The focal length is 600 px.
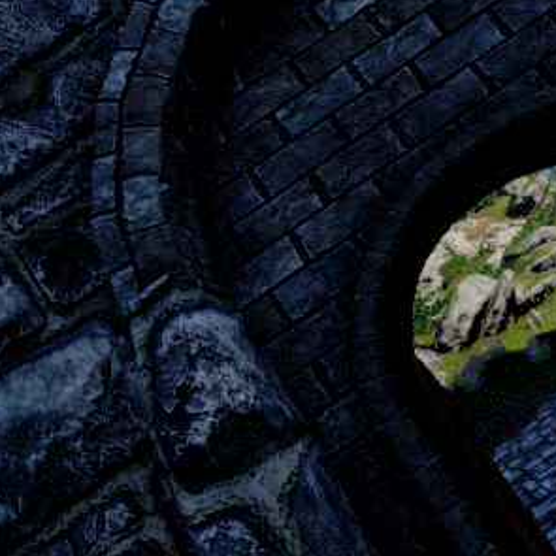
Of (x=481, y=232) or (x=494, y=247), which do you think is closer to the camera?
(x=494, y=247)

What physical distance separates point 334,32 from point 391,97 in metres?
0.46

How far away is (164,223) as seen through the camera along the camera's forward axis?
239cm

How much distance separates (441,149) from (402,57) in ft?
1.84

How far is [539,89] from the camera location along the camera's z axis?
8.98 ft

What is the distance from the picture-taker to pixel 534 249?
66.7 ft

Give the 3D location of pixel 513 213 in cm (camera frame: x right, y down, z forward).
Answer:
(1558, -439, 3914)

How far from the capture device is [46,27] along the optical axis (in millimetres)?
2692

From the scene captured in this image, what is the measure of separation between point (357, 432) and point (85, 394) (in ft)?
3.77

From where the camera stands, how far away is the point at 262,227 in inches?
115

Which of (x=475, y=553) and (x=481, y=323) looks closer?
(x=475, y=553)

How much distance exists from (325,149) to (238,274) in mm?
737

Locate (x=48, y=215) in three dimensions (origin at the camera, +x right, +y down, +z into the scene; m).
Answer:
(-0.97, -0.28, 2.57)

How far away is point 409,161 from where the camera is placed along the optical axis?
9.23ft

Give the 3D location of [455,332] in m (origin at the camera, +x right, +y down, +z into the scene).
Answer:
(5.26, 1.51, 18.06)

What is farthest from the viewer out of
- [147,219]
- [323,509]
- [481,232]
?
[481,232]

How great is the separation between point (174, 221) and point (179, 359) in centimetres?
58

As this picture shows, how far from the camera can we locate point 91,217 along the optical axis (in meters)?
2.44

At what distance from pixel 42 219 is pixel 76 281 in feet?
1.05

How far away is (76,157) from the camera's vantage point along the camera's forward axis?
8.48ft

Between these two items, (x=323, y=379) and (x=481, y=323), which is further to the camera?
(x=481, y=323)

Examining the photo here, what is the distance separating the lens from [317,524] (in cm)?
209

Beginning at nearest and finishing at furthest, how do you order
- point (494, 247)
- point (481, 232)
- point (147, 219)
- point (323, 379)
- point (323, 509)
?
point (323, 509) → point (147, 219) → point (323, 379) → point (494, 247) → point (481, 232)
